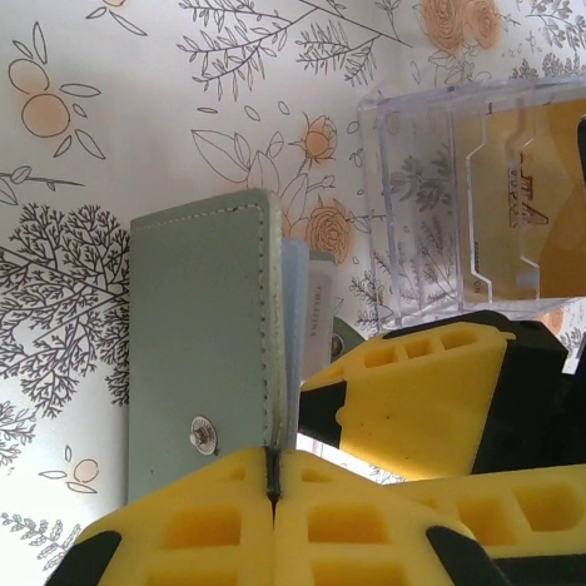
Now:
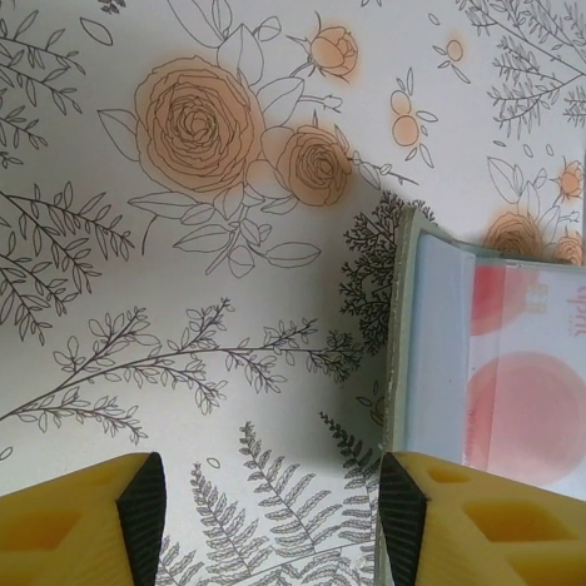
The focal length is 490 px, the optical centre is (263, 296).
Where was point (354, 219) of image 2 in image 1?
out of view
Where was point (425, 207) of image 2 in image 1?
[101, 213]
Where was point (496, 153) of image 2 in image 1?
[204, 123]
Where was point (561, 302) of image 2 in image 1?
hidden
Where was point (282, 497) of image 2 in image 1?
out of view
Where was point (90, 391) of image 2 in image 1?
out of view
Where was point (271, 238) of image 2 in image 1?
out of view
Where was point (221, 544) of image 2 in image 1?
out of view
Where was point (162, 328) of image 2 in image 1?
out of view
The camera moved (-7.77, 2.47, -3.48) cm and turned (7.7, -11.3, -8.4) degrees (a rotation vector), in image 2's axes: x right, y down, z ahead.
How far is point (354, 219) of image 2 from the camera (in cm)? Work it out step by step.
In image 1: out of view, so can't triangulate
Depth ~ 17.1 cm
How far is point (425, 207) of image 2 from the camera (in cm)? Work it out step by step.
In image 1: (101, 213)
Lens distortion: small
Corrected for the turn = (101, 213) rotated by (-7.7, 11.3, 8.4) degrees = (213, 267)
Shift in x = 213 - 425 = -212 px
Pixels from centre = 213 - 263 = -50 px
Depth = (focal length * move right - pixels from centre * move ahead) / shift = (490 * (-7.77) - (-50) * (-3.48)) / (-212) = (-3807.3 - 174) / (-212) = -3981.3 / (-212) = 18.8 cm
